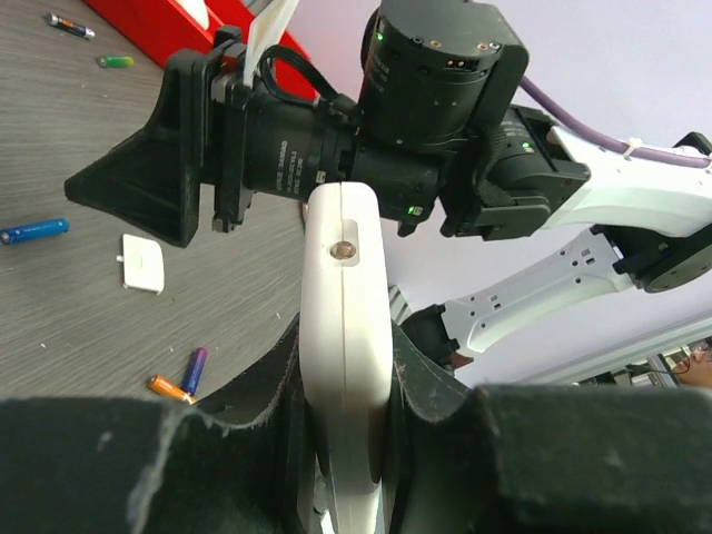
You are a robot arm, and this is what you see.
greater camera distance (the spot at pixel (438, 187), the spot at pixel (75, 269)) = spot at pixel (75, 269)
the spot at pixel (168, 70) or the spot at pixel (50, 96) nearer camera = spot at pixel (168, 70)
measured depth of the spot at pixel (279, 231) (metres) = 0.59
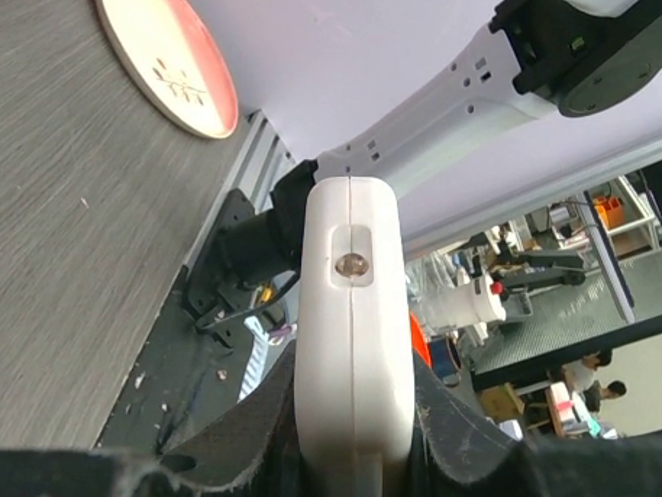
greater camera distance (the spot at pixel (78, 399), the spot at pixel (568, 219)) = spot at pixel (568, 219)
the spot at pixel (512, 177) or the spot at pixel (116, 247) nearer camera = spot at pixel (116, 247)
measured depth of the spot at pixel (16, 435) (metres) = 0.31
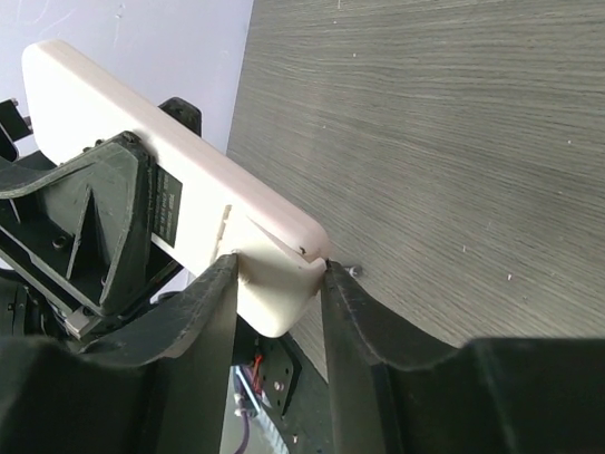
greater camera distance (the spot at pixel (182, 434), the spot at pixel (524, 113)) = spot at pixel (524, 113)
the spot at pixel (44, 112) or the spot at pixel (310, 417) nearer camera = spot at pixel (44, 112)
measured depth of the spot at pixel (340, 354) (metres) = 0.10
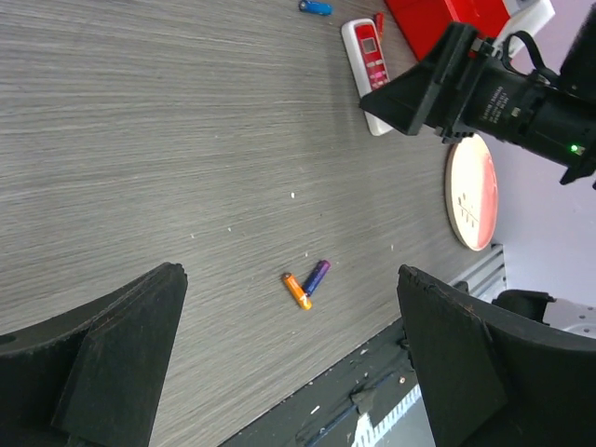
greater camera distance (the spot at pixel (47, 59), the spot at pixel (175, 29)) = spot at pixel (175, 29)
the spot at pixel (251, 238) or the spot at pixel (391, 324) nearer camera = spot at pixel (251, 238)
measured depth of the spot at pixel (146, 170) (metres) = 0.26
